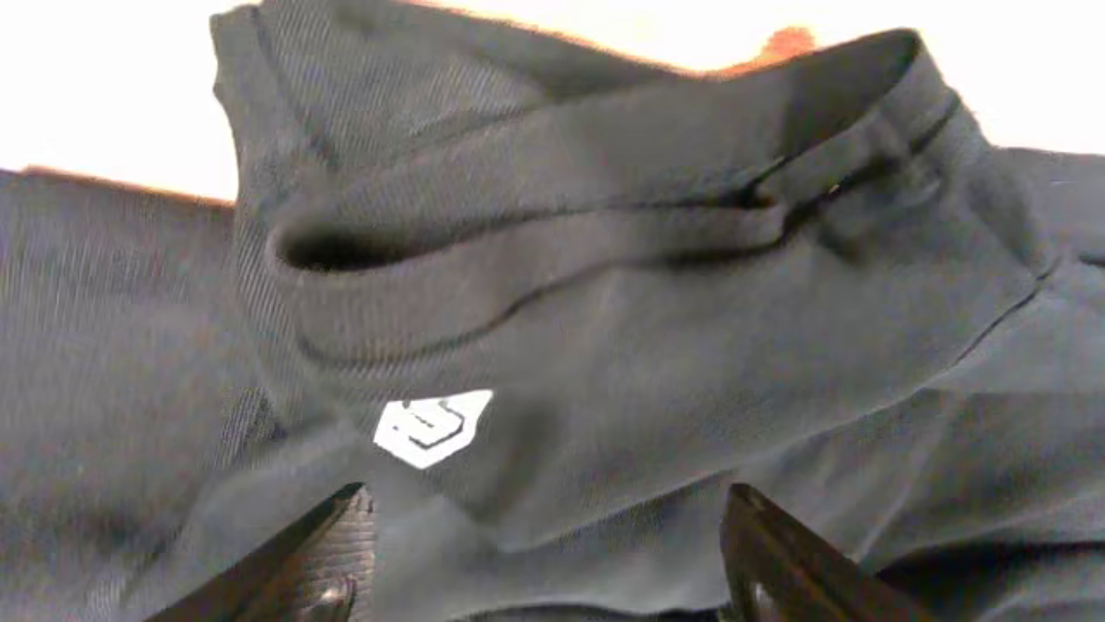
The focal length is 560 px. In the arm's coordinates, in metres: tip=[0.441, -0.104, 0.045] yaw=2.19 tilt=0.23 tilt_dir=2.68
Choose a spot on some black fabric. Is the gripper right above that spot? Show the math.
Black fabric: pixel (831, 344)
Going straight down, the gripper lands at: (508, 373)
Error right in the picture: about 0.093 m
Error up in the picture: about 0.001 m
Picture right, in the arm's axes = (cos(yaw), sin(yaw)) = (cos(2.19), sin(2.19)) = (-0.580, 0.814)
Picture up, in the arm's axes = (-sin(yaw), cos(yaw)) = (-0.814, -0.580)
Move = error right * picture right + error up * picture up = 0.093 * (-0.580, 0.814) + 0.001 * (-0.814, -0.580) = (-0.055, 0.075) m
Goal = tip + move = (0.441, -0.104) + (-0.055, 0.075) = (0.386, -0.029) m
Length of the move = sqrt((-0.055)^2 + 0.075^2) = 0.093 m
Lined up (within 0.02 m)? 0.093 >= 0.02, so no
